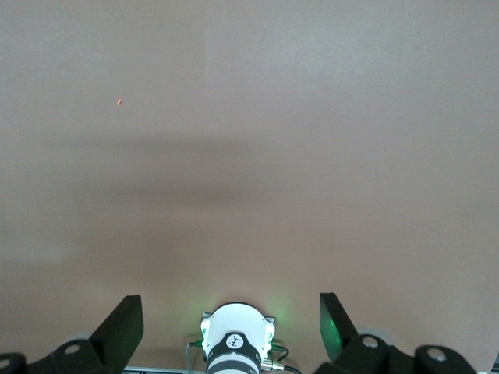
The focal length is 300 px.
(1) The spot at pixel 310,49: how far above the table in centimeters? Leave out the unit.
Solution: 0.0
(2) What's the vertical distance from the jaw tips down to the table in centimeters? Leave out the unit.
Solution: 50.0
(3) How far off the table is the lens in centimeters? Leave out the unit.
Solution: 63.5
